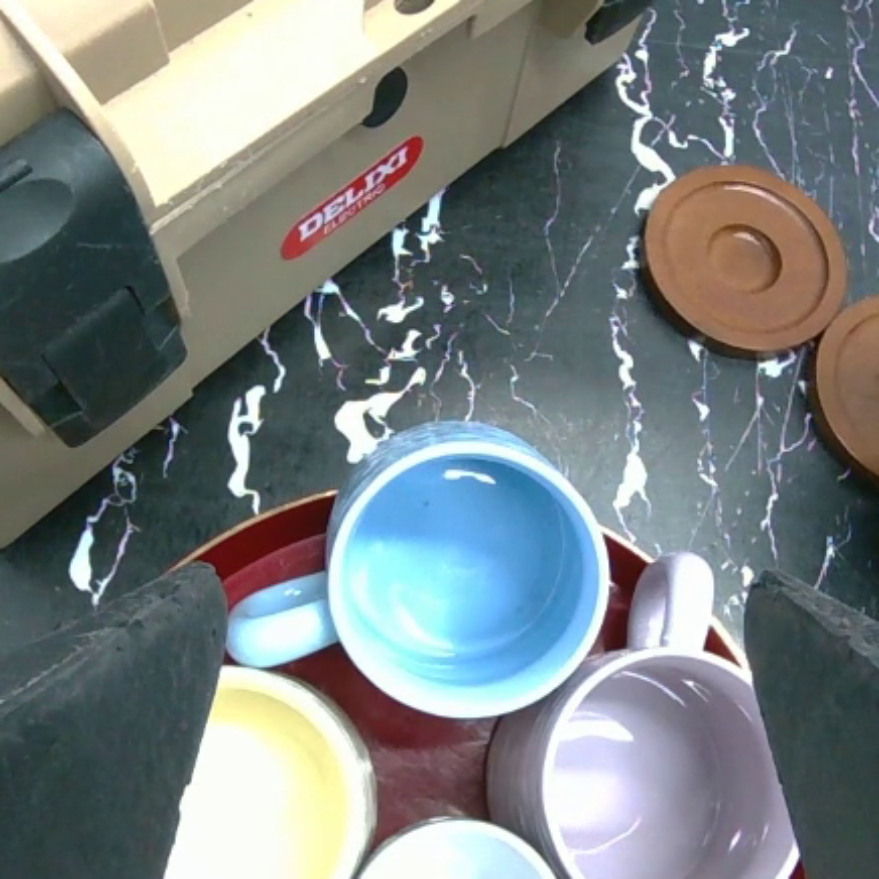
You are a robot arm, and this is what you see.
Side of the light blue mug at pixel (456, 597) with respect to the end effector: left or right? Left.
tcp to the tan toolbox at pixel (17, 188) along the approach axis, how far Roughly 8.7 cm.
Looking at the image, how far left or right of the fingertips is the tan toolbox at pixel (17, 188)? 10.2 cm left.
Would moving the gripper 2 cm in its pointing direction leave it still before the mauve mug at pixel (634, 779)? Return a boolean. True
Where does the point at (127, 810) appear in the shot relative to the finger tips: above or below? Below.
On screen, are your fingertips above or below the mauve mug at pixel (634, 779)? Above.
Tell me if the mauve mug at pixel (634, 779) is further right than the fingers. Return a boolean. True
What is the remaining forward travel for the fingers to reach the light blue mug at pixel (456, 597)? Roughly 10.3 cm.
